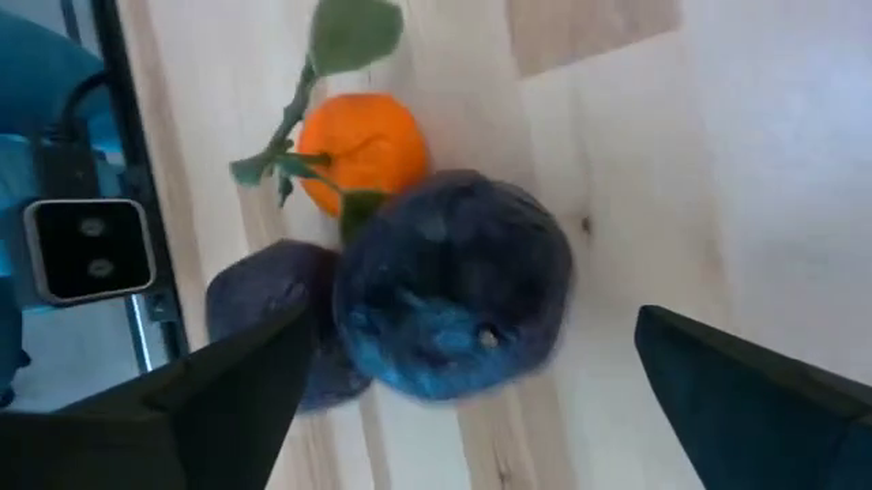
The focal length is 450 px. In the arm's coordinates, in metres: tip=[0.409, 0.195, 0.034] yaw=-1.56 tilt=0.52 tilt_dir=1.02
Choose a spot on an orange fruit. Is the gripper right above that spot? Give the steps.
Orange fruit: at (361, 129)
Where the gripper would land: (479, 322)
Error right in the picture ≈ -0.042 m
Error up in the picture ≈ 0.051 m
Picture right, in the arm's axes = (cos(yaw), sin(yaw)) = (cos(-1.56), sin(-1.56)) = (0.011, -1.000)
Picture up, in the arm's axes = (-sin(yaw), cos(yaw)) = (1.000, 0.011)
Move = error right × picture right + error up × picture up = -0.042 × (0.011, -1.000) + 0.051 × (1.000, 0.011) = (0.051, 0.043) m
Target = tip + move = (0.409, 0.195) + (0.051, 0.043) = (0.460, 0.238) m
Distance to move = √(0.051² + 0.043²) = 0.067 m
Lined up (within 0.02 m)? 0.067 ≥ 0.02, so no
